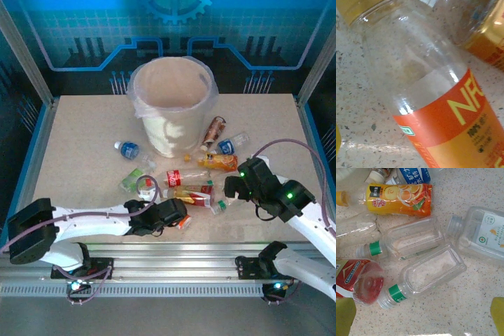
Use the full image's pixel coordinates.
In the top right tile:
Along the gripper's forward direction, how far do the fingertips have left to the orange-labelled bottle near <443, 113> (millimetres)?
8 millimetres.
